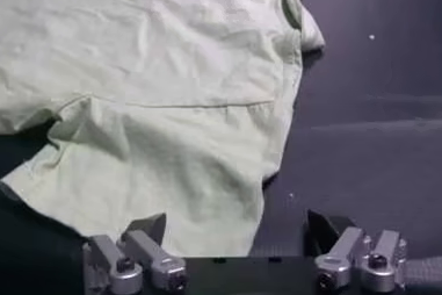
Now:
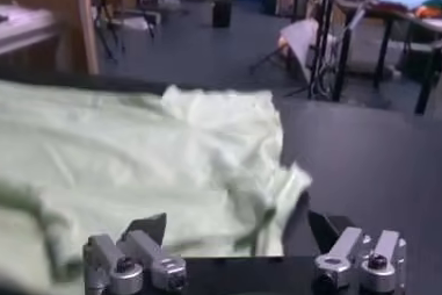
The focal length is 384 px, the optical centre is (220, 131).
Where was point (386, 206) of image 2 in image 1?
[360, 14]
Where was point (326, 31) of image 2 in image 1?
out of view
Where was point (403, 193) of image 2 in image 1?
[374, 3]
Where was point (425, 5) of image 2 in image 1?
out of view
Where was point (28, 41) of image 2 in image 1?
out of view
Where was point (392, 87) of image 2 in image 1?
out of view
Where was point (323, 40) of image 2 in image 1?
out of view
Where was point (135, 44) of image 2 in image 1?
out of view
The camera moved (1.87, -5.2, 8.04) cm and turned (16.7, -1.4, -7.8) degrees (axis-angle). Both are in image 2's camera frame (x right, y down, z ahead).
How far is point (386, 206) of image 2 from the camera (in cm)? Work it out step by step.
Match in image 1: (360, 14)
Lens distortion: small
With the camera's turn undone = (360, 14) rotated by (-16.7, 1.4, 7.8) degrees = (372, 148)
Parallax in y = 148 - 206 = -58 px
Pixels from centre = 148 - 131 = 17 px
Depth = (focal length × move down - pixels from centre × move ahead) / parallax = (384 × (-5.2) - 17 × 8.04) / (-58) = (-1996.8 - 136.68) / (-58) = -2133.48 / (-58) = 36.8 cm
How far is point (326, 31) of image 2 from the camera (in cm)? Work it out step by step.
Match in image 1: out of view, so can't triangulate
Depth by eye ≈ 234.0 cm
